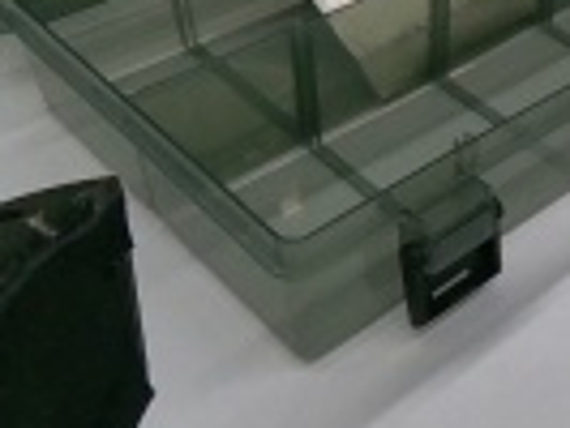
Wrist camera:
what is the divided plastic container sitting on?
it's sitting on a white surface.
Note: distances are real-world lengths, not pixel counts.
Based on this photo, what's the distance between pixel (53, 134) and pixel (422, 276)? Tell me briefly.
Just about 5.0 in.
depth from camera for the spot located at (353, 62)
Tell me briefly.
Roughly 10.4 in.
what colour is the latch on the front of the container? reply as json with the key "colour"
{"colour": "black"}
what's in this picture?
a see-through, grey-green plastic container with dividers and a latch on a white surface, with a dark object at the left edge.
